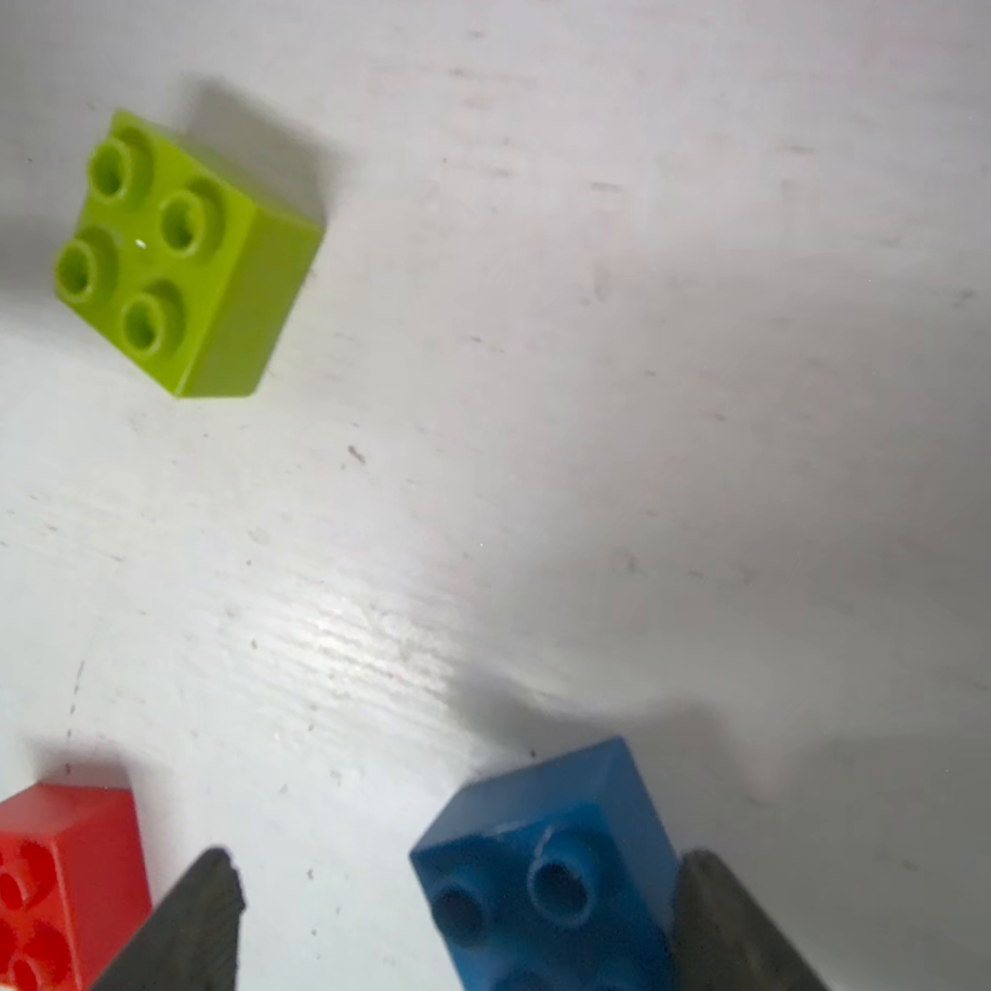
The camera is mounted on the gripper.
I want to know how far the dark blue brick at pixel (543, 863) is from the camera.
Answer: Maybe 9.6 centimeters.
width of the lime green brick at pixel (183, 263)?
Answer: About 3.6 centimeters.
The dark blue brick at pixel (543, 863) from the lime green brick at pixel (183, 263), distance?
Answer: About 9.5 centimeters.
